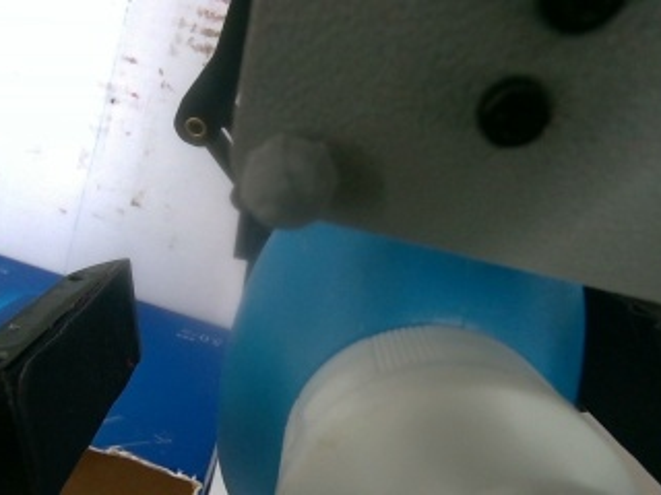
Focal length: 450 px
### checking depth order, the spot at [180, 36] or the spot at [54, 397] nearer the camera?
the spot at [54, 397]

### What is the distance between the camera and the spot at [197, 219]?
about 13 inches

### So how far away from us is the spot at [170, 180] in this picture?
about 13 inches

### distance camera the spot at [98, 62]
about 12 inches

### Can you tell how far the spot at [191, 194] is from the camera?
about 13 inches

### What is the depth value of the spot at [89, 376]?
about 4 inches

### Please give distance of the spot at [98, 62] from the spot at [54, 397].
about 12 inches

